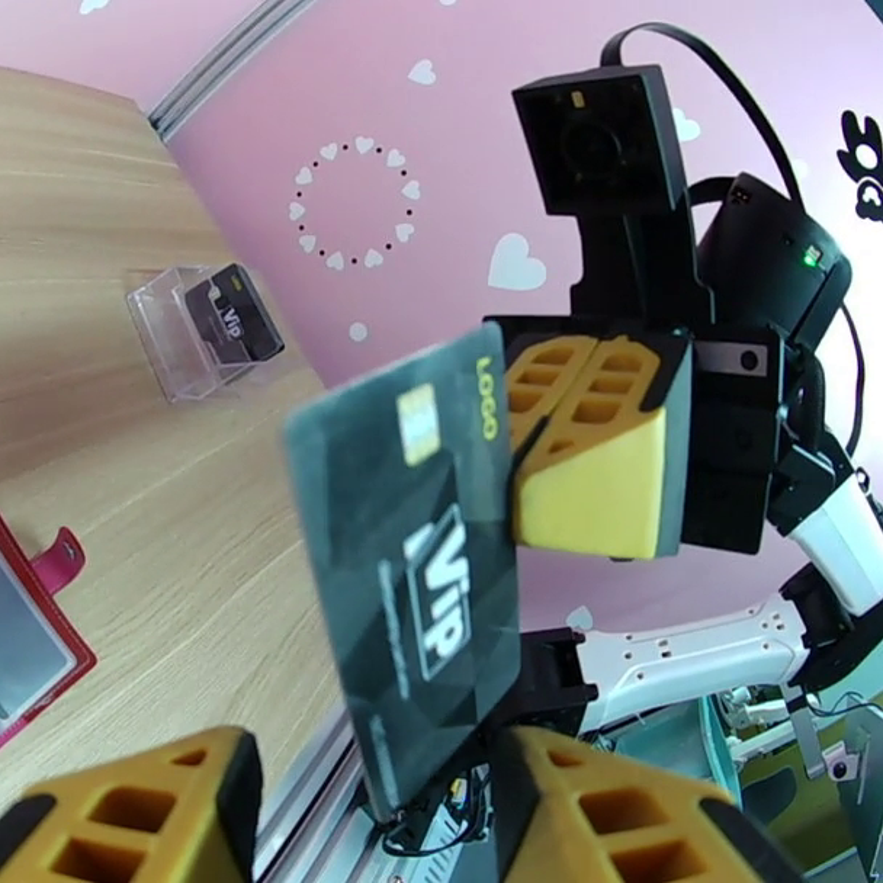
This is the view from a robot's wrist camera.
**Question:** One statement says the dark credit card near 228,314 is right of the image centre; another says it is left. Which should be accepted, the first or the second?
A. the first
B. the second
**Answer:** B. the second

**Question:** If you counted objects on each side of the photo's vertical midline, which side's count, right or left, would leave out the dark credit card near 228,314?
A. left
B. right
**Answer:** B. right

